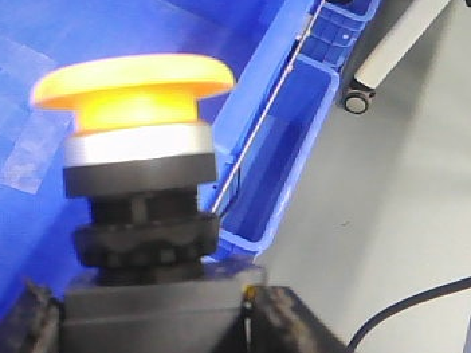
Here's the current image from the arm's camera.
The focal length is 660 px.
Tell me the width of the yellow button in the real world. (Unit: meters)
0.012 meters
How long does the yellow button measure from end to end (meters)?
0.039 meters
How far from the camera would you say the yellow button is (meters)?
0.121 meters
